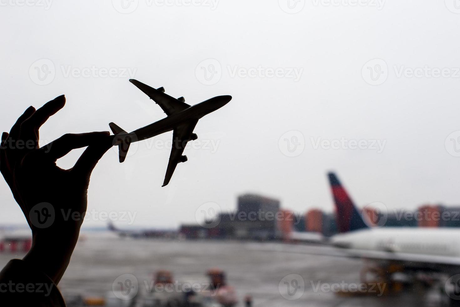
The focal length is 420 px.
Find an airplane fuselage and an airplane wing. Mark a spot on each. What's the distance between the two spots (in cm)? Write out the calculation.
Airplane fuselage: pixel (177, 119), depth ≈ 48.1 cm
Airplane wing: pixel (179, 147), depth ≈ 50.6 cm
Gap in the image plane ≈ 3.2 cm
Depth gap = 50.6 − 48.1 = 2.5 cm
Total distance = √(gap in the image plane² + depth gap²) = √(3.2² + 2.5²) = 4.1 cm
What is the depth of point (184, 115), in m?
0.481
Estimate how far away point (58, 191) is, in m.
0.354
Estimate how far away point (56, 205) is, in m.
0.348
